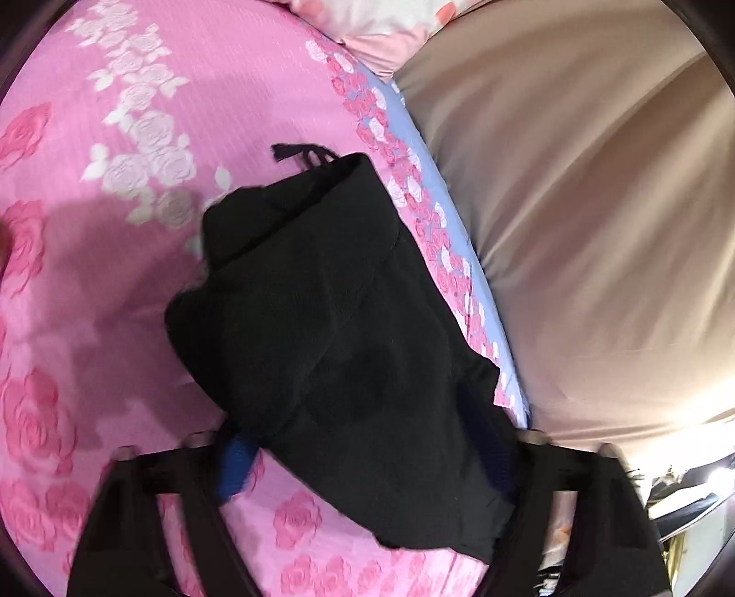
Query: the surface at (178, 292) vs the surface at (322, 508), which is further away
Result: The surface at (322, 508)
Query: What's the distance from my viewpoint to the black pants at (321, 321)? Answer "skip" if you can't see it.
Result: 13.0cm
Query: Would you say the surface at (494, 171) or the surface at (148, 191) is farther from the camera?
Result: The surface at (494, 171)
